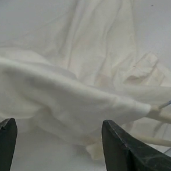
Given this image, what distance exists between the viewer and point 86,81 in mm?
482

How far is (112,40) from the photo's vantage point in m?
0.53

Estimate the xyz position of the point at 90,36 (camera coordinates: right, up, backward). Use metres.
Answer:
(0.011, 0.106, -0.510)

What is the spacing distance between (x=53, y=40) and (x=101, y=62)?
0.410 feet

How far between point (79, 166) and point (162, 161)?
0.40 metres

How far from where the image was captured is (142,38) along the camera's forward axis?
0.57 m

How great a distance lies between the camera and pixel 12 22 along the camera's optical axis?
0.53 m

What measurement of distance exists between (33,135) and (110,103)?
0.30m

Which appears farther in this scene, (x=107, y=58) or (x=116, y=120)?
(x=107, y=58)

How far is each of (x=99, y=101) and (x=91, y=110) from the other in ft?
0.05

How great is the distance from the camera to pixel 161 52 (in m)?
0.57

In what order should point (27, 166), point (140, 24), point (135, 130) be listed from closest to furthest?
point (27, 166), point (135, 130), point (140, 24)

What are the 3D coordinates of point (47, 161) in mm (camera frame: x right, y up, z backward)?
(-76, -151, -443)

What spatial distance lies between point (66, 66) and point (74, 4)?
7.20 inches

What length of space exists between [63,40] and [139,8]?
21.9 cm

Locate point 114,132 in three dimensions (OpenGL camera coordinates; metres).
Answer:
(0.014, -0.024, -0.115)

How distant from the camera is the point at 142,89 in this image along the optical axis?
0.52 meters

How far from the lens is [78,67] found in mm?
486

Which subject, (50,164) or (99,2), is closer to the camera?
(50,164)

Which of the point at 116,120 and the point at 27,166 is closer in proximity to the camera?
the point at 116,120

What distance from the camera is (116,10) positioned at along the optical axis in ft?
1.77

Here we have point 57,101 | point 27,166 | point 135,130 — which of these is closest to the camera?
point 57,101

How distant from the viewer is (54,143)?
455mm
